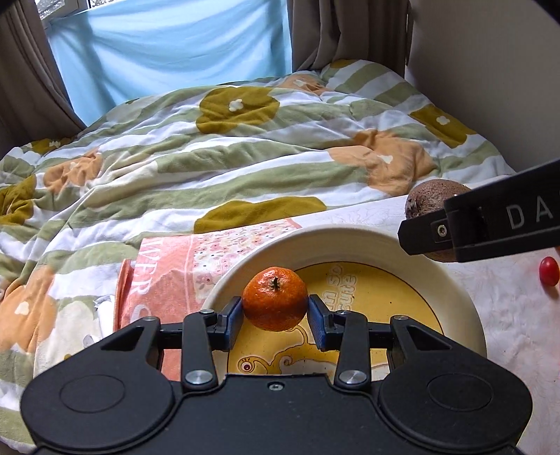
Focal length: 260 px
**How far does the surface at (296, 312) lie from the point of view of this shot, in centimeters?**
13.6

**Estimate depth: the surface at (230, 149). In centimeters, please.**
62.2

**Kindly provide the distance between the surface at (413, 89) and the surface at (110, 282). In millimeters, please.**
1161

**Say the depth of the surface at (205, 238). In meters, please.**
0.279

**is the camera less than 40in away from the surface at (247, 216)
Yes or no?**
yes

